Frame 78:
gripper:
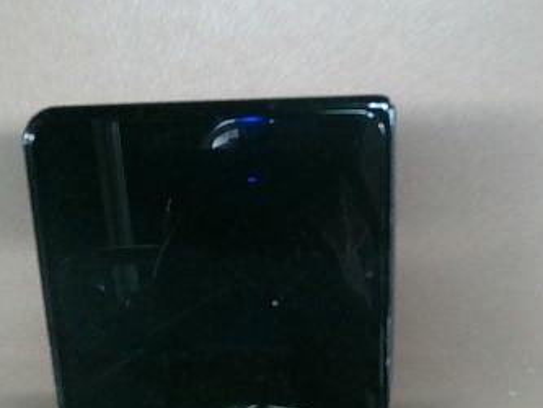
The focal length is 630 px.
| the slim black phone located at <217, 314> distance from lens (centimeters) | 12.7 |
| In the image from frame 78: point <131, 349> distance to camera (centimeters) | 12.9 |
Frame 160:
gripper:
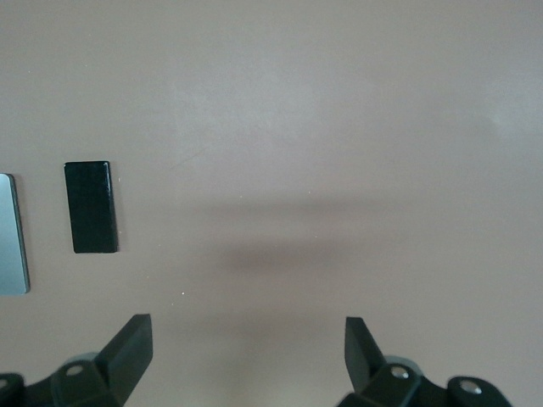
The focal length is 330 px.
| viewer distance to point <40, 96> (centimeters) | 52.8 |
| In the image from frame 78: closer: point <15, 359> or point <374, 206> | point <374, 206> |
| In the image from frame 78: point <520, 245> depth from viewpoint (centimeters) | 16.9 |
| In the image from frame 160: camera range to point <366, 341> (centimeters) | 12.2 |
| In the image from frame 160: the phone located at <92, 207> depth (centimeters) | 55.5 |
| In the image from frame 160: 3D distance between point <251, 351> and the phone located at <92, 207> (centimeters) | 38.4 |
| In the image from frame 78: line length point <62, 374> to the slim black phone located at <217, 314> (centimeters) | 3.5 |
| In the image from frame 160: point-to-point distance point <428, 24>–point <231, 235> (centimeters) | 47.9 |
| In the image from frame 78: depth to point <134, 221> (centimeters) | 12.4 |
